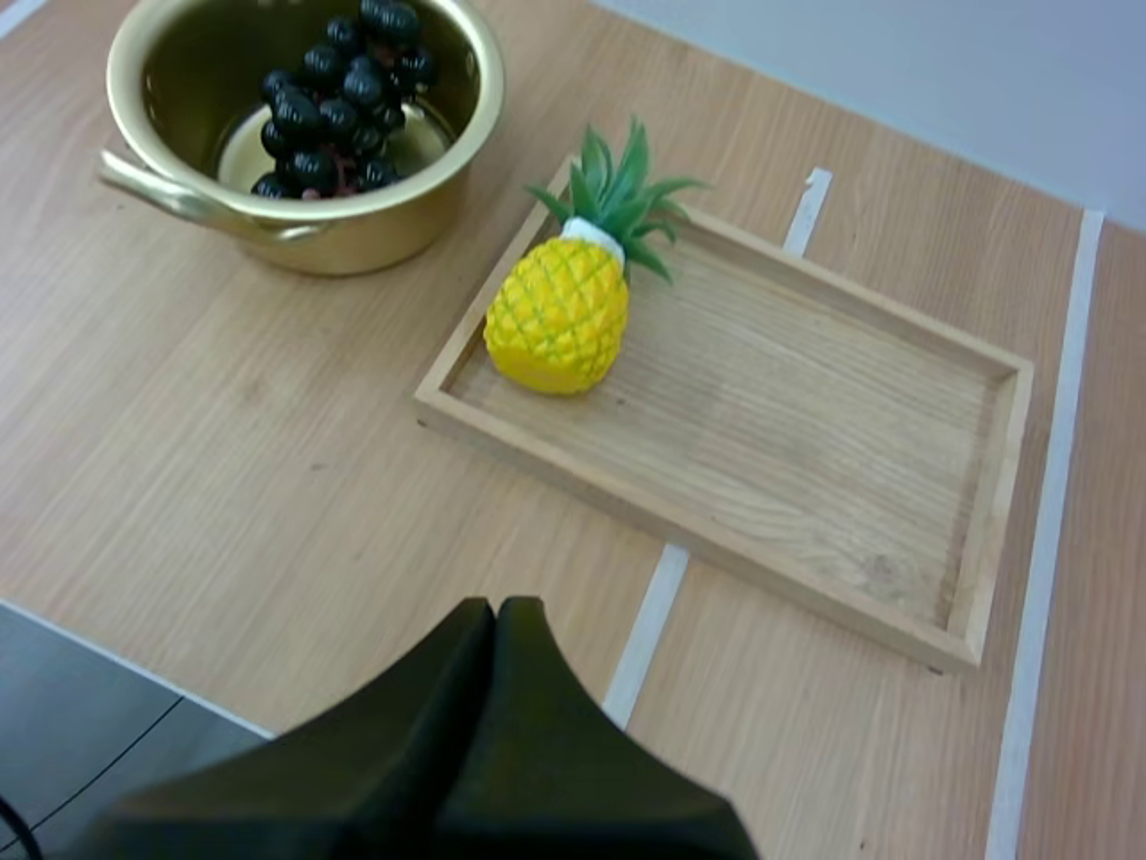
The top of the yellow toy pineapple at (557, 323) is 0.067 m above the table.
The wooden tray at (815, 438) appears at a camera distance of 0.334 m.
